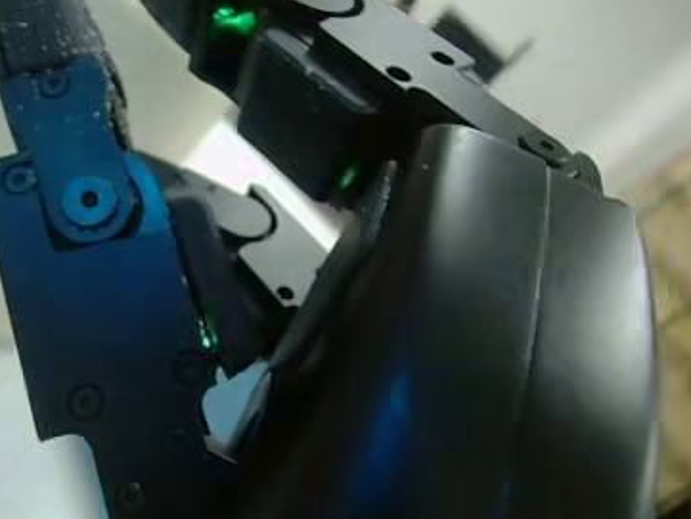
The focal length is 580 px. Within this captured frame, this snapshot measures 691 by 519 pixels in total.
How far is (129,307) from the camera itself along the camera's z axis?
6.9cm

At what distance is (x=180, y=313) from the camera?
0.229 feet

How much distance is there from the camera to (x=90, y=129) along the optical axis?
0.072 meters

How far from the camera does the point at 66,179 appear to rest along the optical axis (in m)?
0.070

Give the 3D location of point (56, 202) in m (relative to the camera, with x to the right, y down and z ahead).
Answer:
(-0.037, -0.007, 0.069)

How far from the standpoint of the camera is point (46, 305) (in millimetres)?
67

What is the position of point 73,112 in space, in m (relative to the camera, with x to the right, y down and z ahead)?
(-0.036, -0.020, 0.072)

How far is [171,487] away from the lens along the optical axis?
6.5 centimetres

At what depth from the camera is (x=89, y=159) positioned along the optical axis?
0.071m

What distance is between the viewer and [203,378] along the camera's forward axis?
69 millimetres

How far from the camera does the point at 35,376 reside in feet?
0.213
